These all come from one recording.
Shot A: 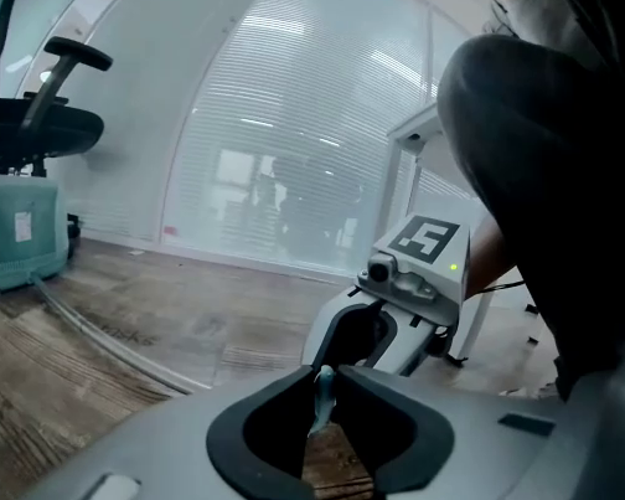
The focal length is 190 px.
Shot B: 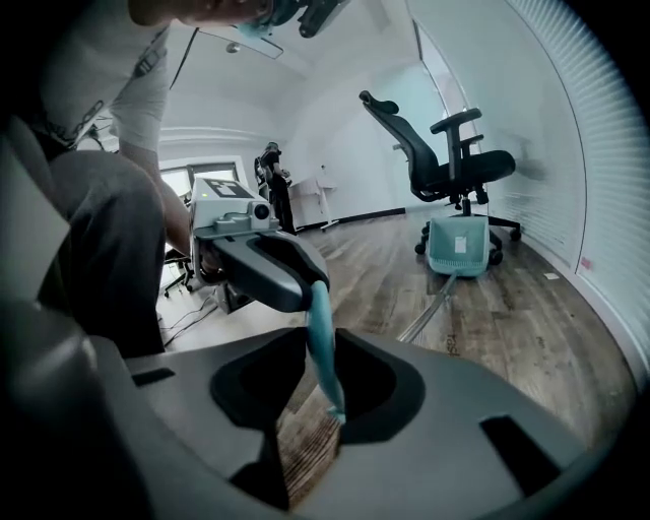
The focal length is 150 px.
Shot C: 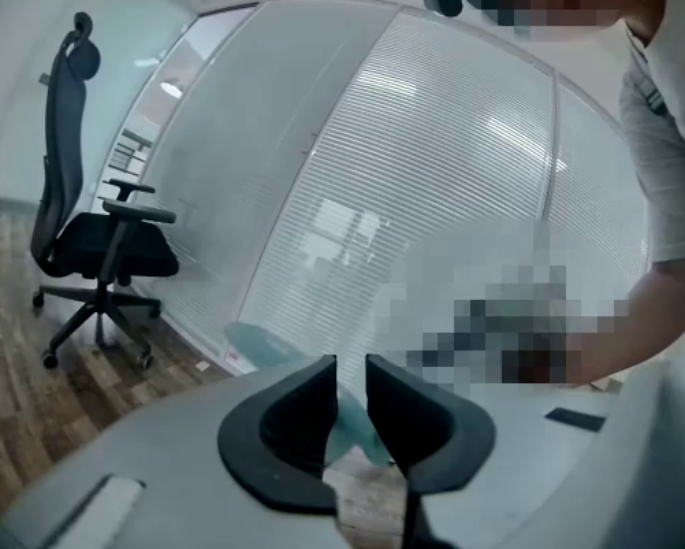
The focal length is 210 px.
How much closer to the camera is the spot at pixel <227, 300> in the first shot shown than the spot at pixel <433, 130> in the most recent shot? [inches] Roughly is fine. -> 14 inches
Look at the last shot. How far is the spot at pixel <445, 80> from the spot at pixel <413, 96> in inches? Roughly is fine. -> roughly 9 inches
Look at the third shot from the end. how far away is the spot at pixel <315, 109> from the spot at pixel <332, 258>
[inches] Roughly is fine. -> roughly 28 inches
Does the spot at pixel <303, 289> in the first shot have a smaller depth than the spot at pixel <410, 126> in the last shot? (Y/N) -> Y
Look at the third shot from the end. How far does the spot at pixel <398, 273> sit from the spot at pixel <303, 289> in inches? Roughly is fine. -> roughly 21 inches
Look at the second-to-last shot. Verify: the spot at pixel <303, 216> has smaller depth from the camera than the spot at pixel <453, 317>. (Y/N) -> N
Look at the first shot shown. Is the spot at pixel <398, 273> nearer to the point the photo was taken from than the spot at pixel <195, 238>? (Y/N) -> Y
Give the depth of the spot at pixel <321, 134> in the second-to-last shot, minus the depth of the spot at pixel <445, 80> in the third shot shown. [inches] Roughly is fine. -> 73 inches
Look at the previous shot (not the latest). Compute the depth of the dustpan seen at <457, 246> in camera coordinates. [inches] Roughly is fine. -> roughly 21 inches
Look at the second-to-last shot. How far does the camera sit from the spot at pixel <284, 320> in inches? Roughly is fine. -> roughly 24 inches
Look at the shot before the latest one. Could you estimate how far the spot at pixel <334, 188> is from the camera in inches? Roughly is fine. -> roughly 114 inches
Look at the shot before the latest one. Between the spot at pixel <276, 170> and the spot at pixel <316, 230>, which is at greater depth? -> the spot at pixel <316, 230>
